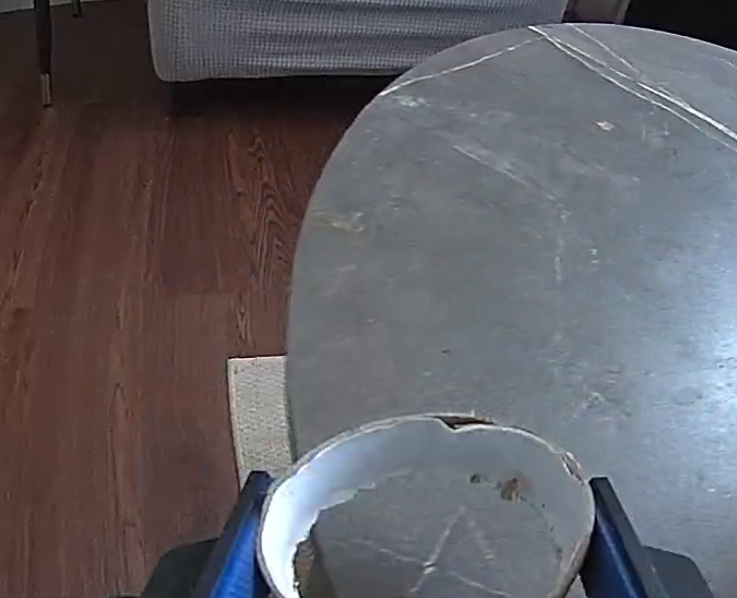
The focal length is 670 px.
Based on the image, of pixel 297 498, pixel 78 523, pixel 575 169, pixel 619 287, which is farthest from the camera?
pixel 78 523

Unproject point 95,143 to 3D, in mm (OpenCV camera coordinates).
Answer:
(-462, -261, 1045)

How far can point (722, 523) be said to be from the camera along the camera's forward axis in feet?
0.484

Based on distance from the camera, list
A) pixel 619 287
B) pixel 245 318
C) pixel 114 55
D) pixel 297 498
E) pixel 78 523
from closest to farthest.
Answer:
pixel 297 498
pixel 619 287
pixel 78 523
pixel 245 318
pixel 114 55

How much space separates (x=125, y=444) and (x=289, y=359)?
60.7cm

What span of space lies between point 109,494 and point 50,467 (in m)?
0.080

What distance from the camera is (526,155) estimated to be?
9.53 inches

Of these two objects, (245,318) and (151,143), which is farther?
(151,143)

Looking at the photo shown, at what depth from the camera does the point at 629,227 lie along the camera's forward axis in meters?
0.222

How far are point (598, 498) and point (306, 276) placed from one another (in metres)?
0.110

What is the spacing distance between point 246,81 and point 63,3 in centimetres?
62.1

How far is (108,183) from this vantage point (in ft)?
3.217

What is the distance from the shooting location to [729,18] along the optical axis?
1407mm

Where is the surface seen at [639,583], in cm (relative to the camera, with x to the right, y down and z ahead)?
(3.6, 3.8, 7.9)

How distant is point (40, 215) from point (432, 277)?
0.898 m

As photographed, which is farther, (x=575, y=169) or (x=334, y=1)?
(x=334, y=1)

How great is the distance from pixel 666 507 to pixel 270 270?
0.779 meters

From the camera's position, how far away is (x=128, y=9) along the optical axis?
4.547 feet

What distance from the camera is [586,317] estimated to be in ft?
0.624

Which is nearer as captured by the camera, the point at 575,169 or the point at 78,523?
the point at 575,169

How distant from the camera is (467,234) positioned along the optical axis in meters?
0.208

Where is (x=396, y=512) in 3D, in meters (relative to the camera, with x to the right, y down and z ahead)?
(0.006, 0.047, 0.144)

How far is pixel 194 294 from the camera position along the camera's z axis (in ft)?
2.804
